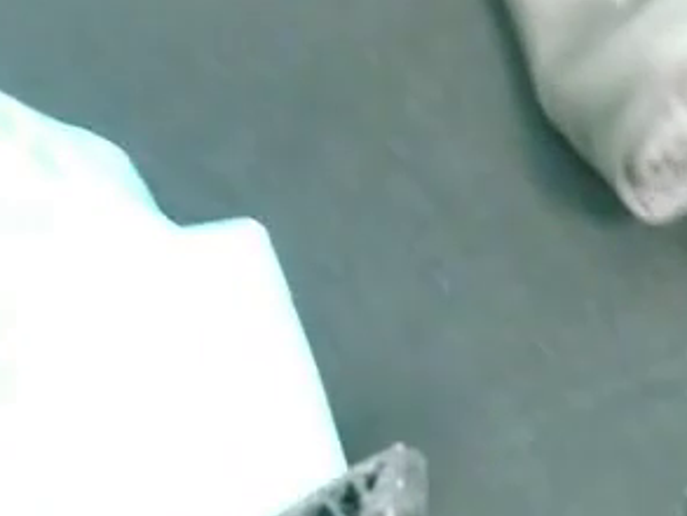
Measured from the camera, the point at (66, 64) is 276 mm away.
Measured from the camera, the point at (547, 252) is 228 mm away.
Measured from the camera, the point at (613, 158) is 211 mm away.
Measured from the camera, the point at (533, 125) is 241 mm away.
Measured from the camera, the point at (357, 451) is 219 mm away.
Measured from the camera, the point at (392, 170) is 244 mm away.
